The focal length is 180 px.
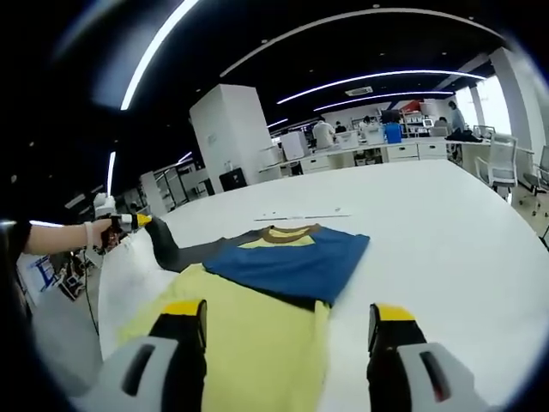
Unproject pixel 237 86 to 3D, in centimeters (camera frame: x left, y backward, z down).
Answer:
(88.4, -259.2, -243.4)

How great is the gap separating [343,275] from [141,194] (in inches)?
248.58

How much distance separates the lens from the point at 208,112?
103.38 inches

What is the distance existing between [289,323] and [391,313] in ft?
0.43

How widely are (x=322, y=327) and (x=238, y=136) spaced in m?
3.00

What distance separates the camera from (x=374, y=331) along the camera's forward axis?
72 millimetres

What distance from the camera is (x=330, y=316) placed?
174mm

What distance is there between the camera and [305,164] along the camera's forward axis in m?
2.31

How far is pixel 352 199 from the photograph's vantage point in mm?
473

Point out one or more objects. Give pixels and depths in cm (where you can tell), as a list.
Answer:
- white table [446, 223]
- garment [257, 296]: 23.4 cm

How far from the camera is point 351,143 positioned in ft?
6.57

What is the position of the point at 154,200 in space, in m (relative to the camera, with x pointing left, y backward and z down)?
(4.214, -4.729, -0.586)

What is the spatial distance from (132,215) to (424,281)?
606 mm

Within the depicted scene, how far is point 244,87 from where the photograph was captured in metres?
2.74

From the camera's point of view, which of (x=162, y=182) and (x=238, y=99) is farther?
(x=162, y=182)

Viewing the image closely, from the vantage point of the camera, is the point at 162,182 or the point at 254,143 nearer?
the point at 254,143

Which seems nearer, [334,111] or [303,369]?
[303,369]

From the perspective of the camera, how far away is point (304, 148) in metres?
2.42
